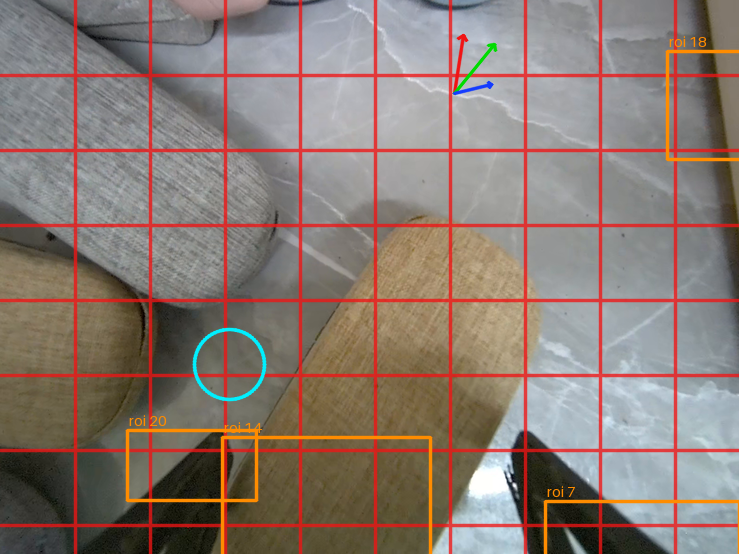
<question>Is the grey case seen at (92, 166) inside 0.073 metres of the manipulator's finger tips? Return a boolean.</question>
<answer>false</answer>
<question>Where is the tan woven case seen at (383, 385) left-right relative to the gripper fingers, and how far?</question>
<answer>It comes to 0.004 metres to the right.</answer>
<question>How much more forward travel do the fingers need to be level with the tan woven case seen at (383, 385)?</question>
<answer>I'd say 0.006 metres.</answer>
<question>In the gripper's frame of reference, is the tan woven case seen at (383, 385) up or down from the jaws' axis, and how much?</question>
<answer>Target offset 0.019 metres up.</answer>
